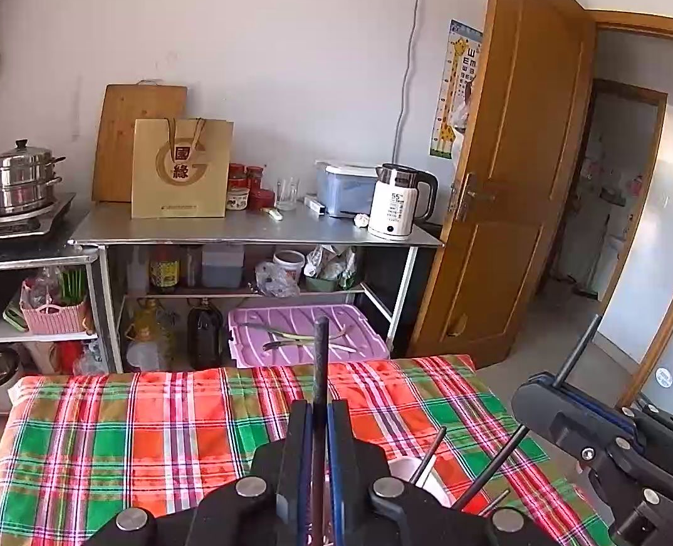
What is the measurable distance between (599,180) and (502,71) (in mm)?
2771

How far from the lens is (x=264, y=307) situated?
152.1cm

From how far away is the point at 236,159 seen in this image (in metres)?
1.41

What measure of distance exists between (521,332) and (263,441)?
242.6 cm

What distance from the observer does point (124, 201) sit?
124.1cm

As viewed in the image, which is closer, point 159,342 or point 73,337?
point 73,337

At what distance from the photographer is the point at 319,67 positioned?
1.38 meters

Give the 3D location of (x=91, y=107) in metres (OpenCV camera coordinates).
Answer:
(-0.881, -0.636, 1.113)

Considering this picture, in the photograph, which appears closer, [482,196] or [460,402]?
[460,402]

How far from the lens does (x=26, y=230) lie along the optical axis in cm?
81.7

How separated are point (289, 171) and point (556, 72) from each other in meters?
1.24

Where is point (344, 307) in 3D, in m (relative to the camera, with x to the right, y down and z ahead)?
(0.033, 0.143, 1.617)

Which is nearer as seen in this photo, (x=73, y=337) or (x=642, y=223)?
(x=73, y=337)

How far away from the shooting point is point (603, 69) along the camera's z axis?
223.0 cm

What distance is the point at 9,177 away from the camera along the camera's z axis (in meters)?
0.82

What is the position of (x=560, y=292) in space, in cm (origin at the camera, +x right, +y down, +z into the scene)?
(216.2, 14.2, 327.0)

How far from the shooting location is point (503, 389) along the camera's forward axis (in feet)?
6.00

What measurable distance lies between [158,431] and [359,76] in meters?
1.47

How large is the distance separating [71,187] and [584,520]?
5.637 feet

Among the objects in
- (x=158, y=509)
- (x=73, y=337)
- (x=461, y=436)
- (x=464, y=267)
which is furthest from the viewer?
(x=464, y=267)

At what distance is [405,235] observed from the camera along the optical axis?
128.9cm

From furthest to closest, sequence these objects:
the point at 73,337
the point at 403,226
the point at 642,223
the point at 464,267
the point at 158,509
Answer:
the point at 642,223 → the point at 464,267 → the point at 403,226 → the point at 73,337 → the point at 158,509

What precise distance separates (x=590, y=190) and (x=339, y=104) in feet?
9.56
